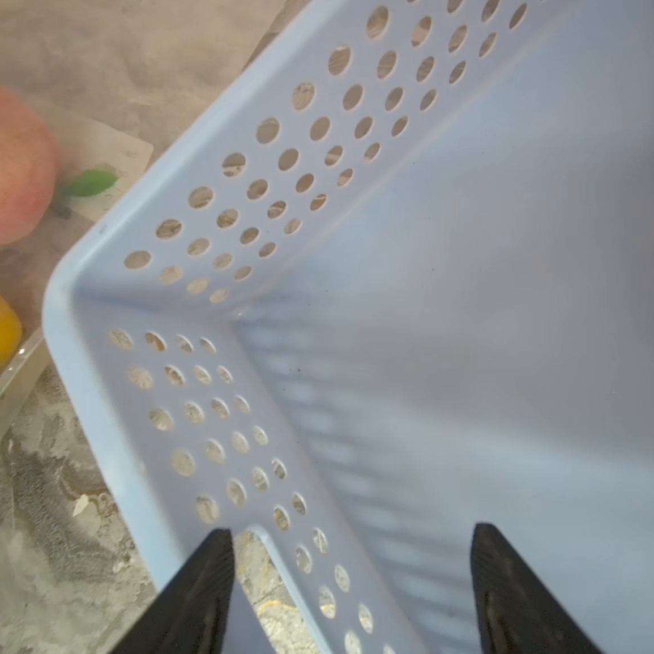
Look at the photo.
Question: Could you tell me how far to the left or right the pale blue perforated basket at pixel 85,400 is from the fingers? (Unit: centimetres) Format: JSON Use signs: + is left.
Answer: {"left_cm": 7.4}

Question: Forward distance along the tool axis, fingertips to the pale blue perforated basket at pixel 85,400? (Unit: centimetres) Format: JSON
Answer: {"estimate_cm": 2.5}

